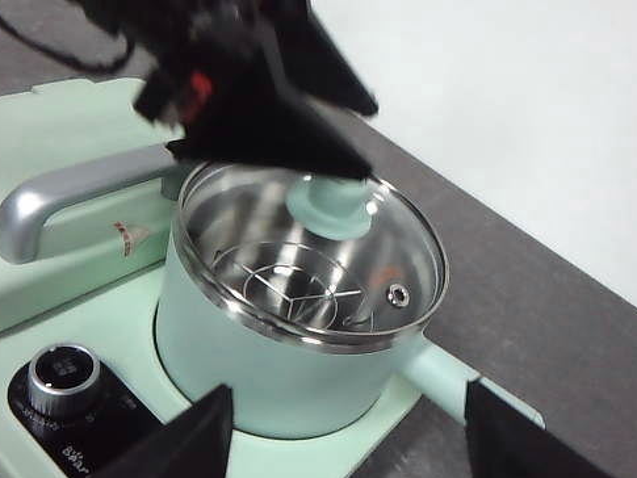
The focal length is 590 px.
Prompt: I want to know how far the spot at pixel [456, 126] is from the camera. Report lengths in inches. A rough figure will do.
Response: 29in

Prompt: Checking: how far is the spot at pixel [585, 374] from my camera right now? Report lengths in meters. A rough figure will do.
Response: 0.54m

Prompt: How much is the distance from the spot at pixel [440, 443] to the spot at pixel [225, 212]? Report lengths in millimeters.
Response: 234mm

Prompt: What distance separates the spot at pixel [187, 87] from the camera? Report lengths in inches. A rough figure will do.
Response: 10in

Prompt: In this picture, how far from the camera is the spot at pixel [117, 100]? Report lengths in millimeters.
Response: 483mm

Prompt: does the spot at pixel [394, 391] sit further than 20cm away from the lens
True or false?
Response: True

